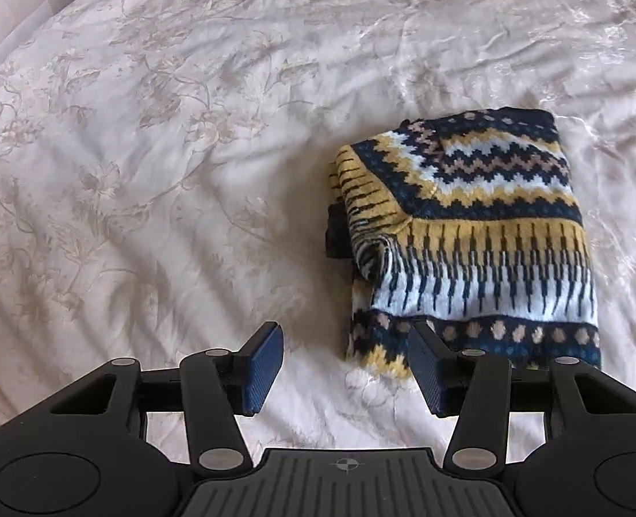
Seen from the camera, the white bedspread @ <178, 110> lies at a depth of 0.441 m.
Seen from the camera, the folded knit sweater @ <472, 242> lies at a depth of 0.289 m.
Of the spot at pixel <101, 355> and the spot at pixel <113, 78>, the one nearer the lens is the spot at pixel <101, 355>.
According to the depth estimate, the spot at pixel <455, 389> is 0.101 m from the camera.
